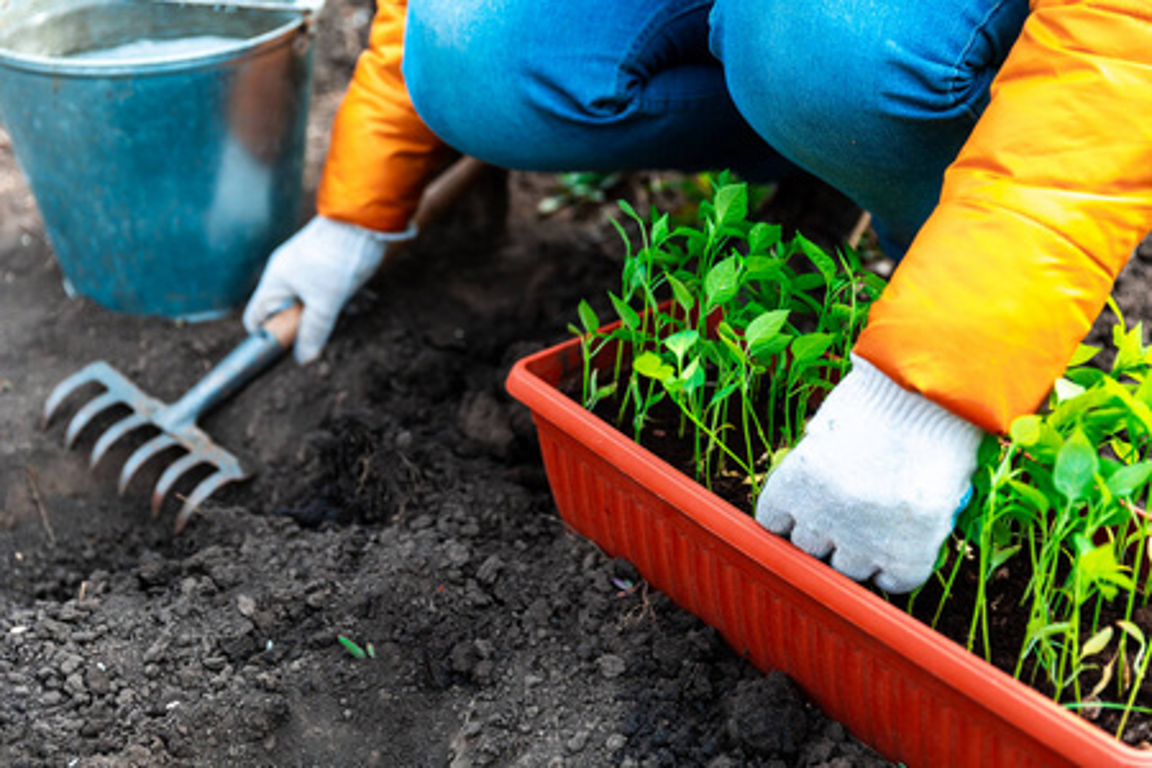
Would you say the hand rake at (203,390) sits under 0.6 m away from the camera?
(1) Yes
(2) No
2
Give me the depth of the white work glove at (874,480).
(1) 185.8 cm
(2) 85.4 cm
2
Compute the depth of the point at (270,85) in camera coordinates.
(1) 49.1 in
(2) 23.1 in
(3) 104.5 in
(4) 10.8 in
1
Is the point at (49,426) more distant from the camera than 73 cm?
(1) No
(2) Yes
2
